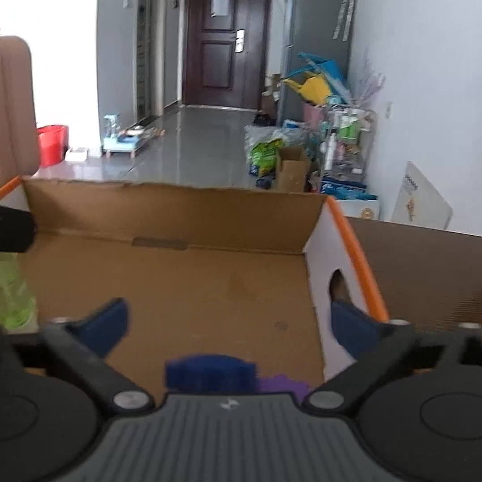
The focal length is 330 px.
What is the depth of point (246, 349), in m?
0.235
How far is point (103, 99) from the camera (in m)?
2.525
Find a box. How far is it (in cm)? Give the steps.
Position in the image: (292, 162)
Endpoints: (276, 169), (309, 170)
Apparent size = √((309 − 276)² + (170 − 169)²) = 33 px
Physical size ≈ 21.6 cm
Distance = focal length × physical size ÷ apparent size = 330 × 21.6 ÷ 33 = 216.0 cm
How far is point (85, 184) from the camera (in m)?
0.314
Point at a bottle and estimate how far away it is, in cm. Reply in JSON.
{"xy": [10, 303], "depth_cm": 16.6}
